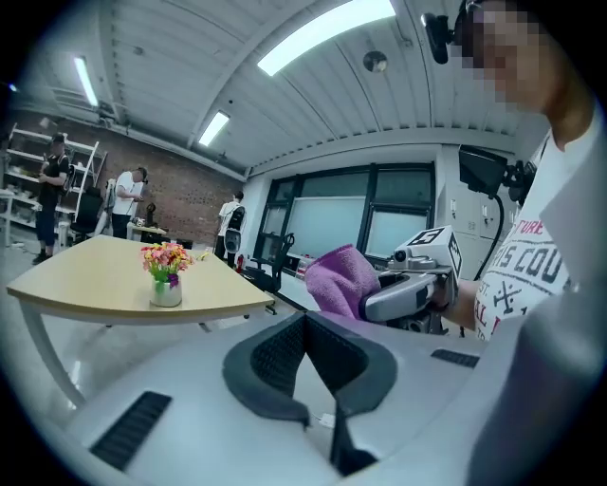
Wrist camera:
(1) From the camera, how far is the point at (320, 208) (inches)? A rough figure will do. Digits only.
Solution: 108
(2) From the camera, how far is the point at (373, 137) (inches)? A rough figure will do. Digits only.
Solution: 70
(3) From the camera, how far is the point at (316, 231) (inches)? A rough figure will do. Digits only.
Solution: 107
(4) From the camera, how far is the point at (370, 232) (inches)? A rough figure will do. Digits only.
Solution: 83
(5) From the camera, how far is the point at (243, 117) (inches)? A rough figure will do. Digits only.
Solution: 74
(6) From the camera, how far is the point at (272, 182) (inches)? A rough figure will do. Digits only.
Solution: 149
